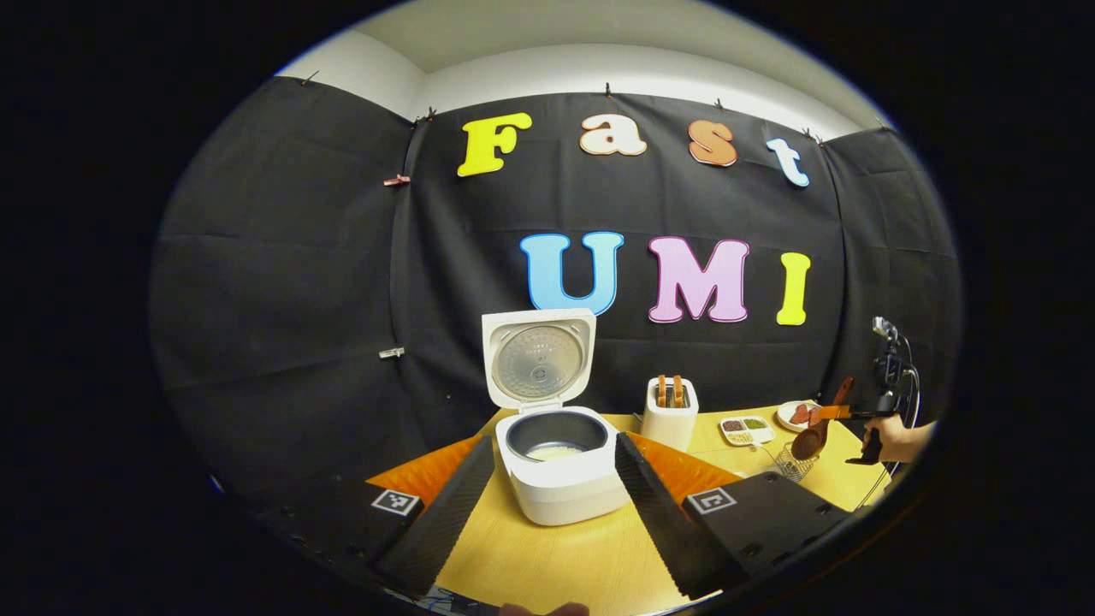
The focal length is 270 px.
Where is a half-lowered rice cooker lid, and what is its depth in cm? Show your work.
Pixel: (537, 340)
Edge pixels: (484, 362), (591, 357)
Span in pixels = sqrt((591 - 484)^2 + (362 - 357)^2) = 107 px
True span: about 23.8 cm
Depth = focal length * true span / span in pixels = 270 * 23.8 / 107 = 60.1 cm
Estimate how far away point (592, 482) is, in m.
0.33
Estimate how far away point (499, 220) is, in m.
0.86
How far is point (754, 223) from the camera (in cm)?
66.0
